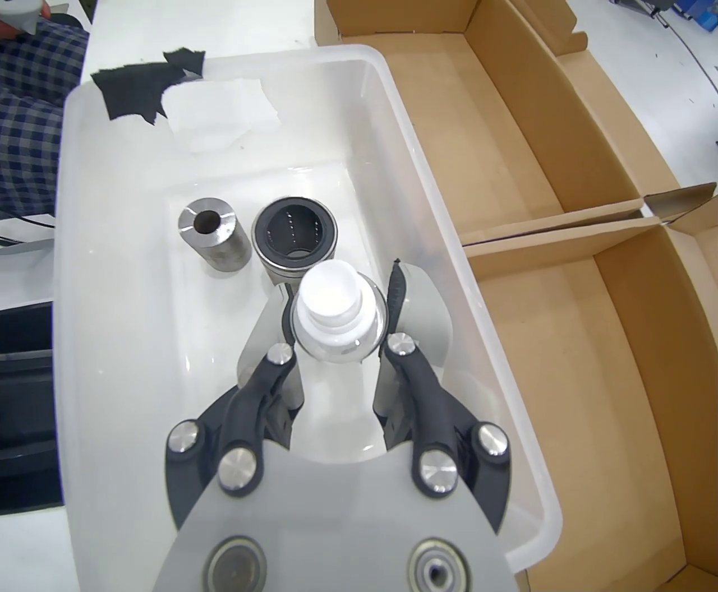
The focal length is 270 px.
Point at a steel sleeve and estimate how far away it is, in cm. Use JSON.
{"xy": [217, 235], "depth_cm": 17.5}
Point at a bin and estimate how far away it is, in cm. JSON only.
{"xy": [426, 184], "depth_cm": 14.8}
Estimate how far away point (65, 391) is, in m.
0.111
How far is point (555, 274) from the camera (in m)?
0.248
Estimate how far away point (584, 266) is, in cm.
25.4
